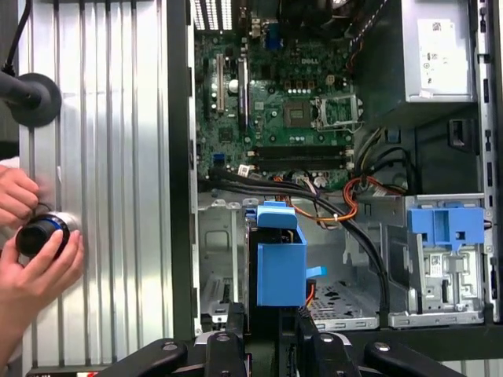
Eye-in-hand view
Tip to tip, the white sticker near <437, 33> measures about 7.8 cm.
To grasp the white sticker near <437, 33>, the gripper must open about 4.3 cm.
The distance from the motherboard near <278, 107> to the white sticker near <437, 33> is 21.8 cm.
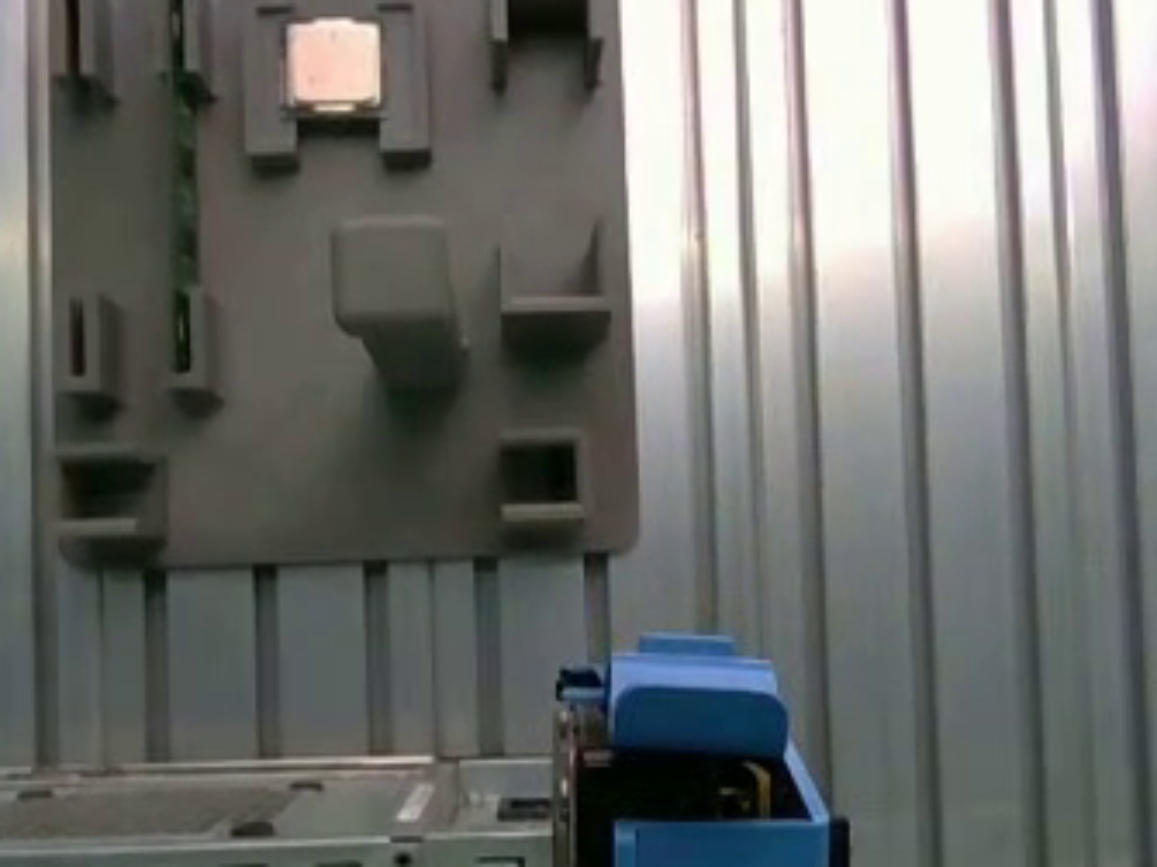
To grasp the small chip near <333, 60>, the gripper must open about 3.4 cm.
